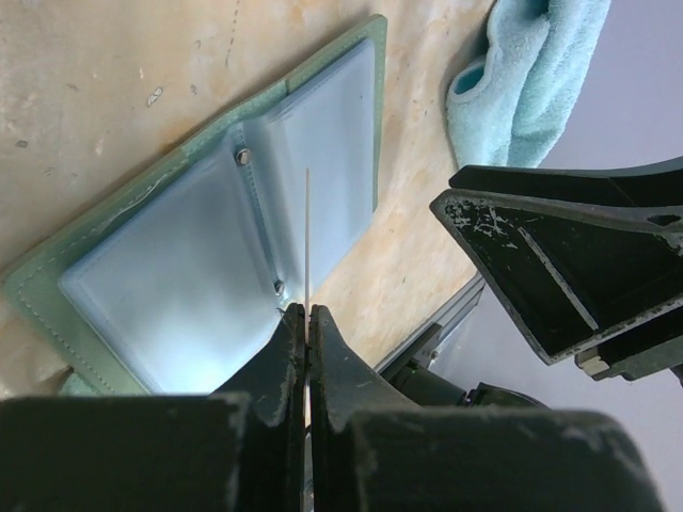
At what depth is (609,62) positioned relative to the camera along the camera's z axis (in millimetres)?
566

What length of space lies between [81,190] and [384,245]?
8.39 inches

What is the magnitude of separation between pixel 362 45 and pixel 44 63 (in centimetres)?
11.8

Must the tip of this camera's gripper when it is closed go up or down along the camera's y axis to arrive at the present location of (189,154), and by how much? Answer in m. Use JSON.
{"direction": "up", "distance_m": 0.049}

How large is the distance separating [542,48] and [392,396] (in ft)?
1.043

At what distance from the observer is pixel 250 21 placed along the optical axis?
0.134m

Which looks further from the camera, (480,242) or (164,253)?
(480,242)

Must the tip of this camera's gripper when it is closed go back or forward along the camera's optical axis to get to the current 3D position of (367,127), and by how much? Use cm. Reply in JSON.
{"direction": "forward", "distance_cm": 5.1}

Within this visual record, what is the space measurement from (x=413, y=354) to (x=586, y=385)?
1.196 feet

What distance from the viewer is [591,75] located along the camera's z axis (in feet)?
1.899

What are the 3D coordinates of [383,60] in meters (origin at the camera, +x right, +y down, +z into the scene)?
(0.018, -0.086, 0.205)

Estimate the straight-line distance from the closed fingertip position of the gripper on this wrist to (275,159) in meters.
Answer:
0.053

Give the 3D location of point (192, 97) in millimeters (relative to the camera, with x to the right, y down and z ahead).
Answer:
(-42, -45, 127)

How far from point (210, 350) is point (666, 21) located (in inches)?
24.26

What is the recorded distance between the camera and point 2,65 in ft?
0.279

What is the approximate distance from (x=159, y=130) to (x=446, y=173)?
0.858ft

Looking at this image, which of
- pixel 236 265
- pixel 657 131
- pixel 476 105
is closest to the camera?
pixel 236 265

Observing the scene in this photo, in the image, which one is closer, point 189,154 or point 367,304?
point 189,154

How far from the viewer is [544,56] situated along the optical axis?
32.8 centimetres

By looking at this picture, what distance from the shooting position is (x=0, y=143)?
90 millimetres

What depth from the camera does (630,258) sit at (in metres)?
0.174

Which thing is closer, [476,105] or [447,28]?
[447,28]

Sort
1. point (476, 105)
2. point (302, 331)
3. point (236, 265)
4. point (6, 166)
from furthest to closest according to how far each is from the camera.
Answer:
point (476, 105) → point (236, 265) → point (302, 331) → point (6, 166)

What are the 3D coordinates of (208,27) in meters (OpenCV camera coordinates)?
(-0.036, -0.062, 0.122)

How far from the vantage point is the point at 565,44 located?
32.6 cm

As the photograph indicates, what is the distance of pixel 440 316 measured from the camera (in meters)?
0.544

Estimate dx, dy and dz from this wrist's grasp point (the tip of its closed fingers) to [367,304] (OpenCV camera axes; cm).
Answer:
(2.8, 1.4, 17.4)
